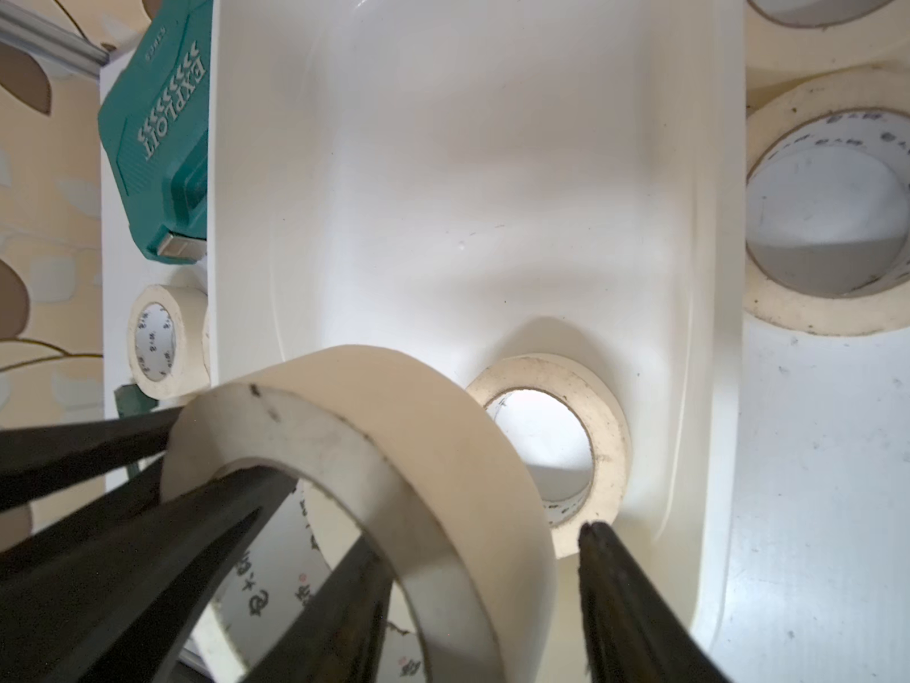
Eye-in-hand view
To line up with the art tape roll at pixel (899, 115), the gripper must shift right.
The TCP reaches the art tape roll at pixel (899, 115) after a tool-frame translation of 19.0 cm right, 9.4 cm up and 13.3 cm forward.
